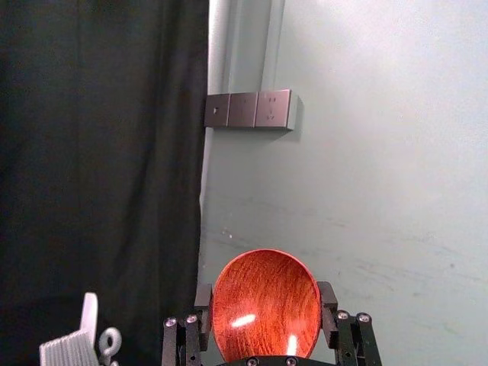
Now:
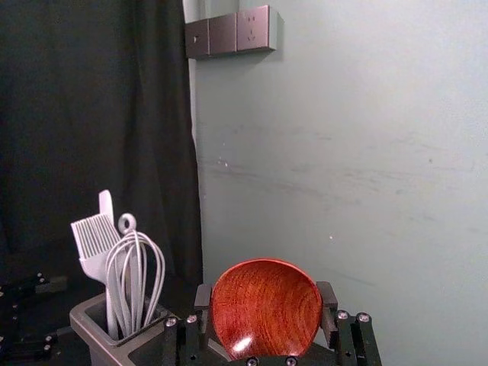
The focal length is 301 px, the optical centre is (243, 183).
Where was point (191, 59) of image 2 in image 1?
[208, 128]
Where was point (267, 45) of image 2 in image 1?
[285, 125]
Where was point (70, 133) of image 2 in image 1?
[76, 189]
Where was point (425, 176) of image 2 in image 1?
[446, 282]
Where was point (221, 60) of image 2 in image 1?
[238, 132]
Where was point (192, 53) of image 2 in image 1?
[210, 123]
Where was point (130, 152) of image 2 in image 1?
[134, 212]
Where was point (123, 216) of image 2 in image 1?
[109, 329]
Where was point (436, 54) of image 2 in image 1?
[458, 157]
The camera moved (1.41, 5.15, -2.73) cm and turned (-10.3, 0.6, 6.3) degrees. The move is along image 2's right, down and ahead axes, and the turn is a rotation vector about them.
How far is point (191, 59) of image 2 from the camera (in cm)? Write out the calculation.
Match in image 1: (208, 128)
Lens distortion: small
With the camera's turn undone = (208, 128) rotated by (10.3, -0.6, -6.3) degrees = (194, 74)
Disparity in y = 74 − 59 = 15 px
Pixels from centre = 74 − 183 = -109 px
Depth = (focal length × move down − pixels from centre × move ahead) ÷ disparity = (301 × 5.15 − (-109) × (-2.73)) ÷ 15 = (1550.15 − 297.57) ÷ 15 = 1252.58 ÷ 15 = 83.5 cm
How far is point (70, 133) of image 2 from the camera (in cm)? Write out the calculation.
Match in image 1: (76, 189)
Lens distortion: small
With the camera's turn undone = (76, 189) rotated by (10.3, -0.6, -6.3) degrees = (69, 153)
Disparity in y = 153 − 133 = 20 px
Pixels from centre = 153 − 183 = -30 px
Depth = (focal length × move down − pixels from centre × move ahead) ÷ disparity = (301 × 5.15 − (-30) × (-2.73)) ÷ 20 = (1550.15 − 81.9) ÷ 20 = 1468.25 ÷ 20 = 73.4 cm
